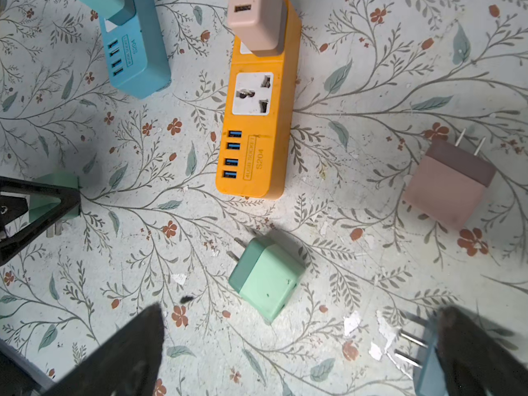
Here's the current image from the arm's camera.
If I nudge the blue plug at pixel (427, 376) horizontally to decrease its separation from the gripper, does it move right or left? Left
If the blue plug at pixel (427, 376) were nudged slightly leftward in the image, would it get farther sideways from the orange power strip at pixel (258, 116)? No
